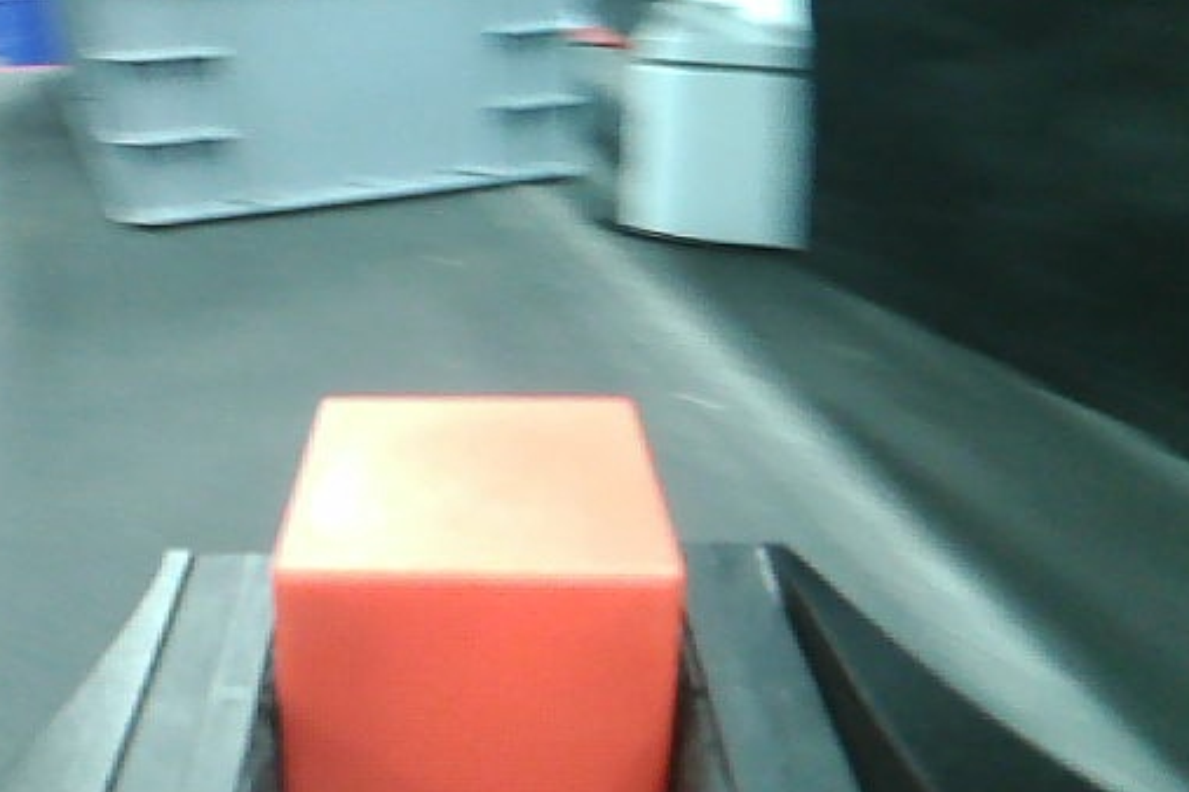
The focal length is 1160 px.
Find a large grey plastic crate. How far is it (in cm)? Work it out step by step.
Position in the image: (310, 10)
Opposite edges: (77, 77), (564, 50)
Size in the image = √((564 − 77)² + (77 − 50)²) = 488 px
Real size ≈ 39.9 cm
Distance from the camera = focal length × real size / size in the image = 1160 × 39.9 / 488 = 94.8 cm
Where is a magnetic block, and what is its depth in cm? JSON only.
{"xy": [479, 713], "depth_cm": 9.5}
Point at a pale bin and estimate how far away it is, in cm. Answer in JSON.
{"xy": [718, 127], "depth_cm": 86.5}
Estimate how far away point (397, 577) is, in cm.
9.1
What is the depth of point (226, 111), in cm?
91.6
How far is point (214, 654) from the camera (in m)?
0.098
